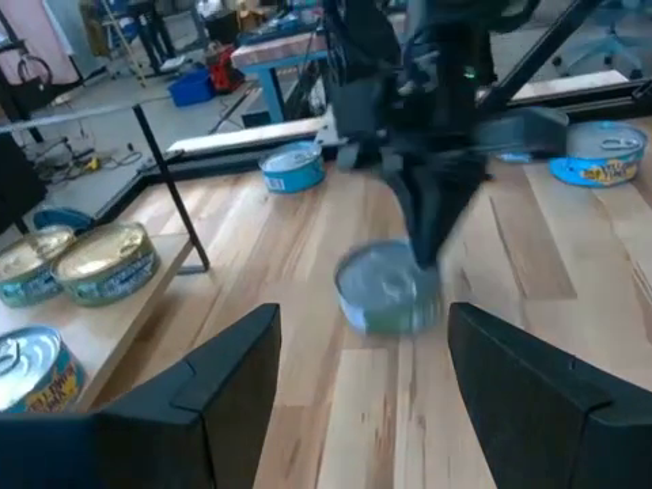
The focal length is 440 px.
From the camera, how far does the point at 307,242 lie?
468 millimetres

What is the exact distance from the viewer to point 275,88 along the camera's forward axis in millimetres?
1686

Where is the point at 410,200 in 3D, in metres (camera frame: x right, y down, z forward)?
(0.059, -0.031, 0.308)

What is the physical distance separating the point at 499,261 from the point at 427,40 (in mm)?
192

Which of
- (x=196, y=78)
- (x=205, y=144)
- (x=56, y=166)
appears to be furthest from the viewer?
(x=196, y=78)

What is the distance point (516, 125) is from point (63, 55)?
5137mm

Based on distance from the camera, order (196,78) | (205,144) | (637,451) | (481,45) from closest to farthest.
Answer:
(637,451) < (481,45) < (205,144) < (196,78)

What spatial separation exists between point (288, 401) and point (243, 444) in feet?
0.802

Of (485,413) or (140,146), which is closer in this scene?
(485,413)

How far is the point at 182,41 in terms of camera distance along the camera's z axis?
16.993ft

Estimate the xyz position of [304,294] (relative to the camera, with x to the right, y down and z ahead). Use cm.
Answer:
(-1.9, 4.5, 40.0)

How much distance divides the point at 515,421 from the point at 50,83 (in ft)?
16.112

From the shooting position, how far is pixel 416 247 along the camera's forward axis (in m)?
0.312

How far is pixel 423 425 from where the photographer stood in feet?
0.884

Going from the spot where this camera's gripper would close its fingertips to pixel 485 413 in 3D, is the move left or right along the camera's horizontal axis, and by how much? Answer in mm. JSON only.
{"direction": "right", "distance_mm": 21}

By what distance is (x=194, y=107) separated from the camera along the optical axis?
4.345 meters

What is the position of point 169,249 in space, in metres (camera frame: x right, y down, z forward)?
(-0.153, 0.005, 0.431)

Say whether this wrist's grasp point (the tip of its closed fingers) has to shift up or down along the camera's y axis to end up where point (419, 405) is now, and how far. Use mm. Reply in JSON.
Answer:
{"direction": "down", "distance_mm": 84}

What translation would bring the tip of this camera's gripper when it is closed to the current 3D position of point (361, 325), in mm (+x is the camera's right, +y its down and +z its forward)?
(16, 41, 225)

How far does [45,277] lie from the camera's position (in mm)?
395

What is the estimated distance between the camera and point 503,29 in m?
0.291

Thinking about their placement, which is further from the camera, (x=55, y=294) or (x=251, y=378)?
(x=55, y=294)

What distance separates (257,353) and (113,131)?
16.097ft

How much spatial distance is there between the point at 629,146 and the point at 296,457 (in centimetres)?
41.2

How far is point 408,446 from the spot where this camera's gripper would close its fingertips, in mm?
186

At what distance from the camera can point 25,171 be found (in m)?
3.271

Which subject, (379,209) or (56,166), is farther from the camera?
(56,166)
